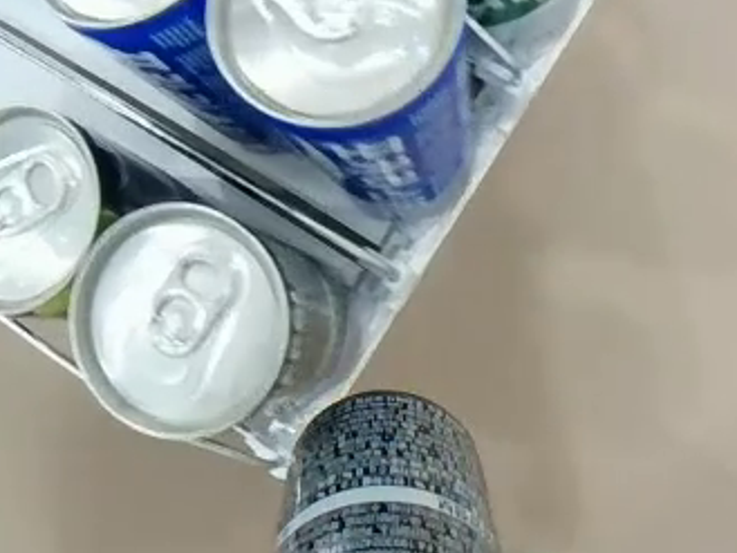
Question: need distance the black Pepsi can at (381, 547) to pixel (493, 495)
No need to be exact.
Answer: 17 cm

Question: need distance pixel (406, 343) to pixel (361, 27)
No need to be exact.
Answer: 16 cm

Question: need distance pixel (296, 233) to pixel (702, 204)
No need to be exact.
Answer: 15 cm

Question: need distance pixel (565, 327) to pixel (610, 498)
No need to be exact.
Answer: 7 cm

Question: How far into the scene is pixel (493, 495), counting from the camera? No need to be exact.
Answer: 29 cm

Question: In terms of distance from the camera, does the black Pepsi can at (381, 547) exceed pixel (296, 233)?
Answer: no

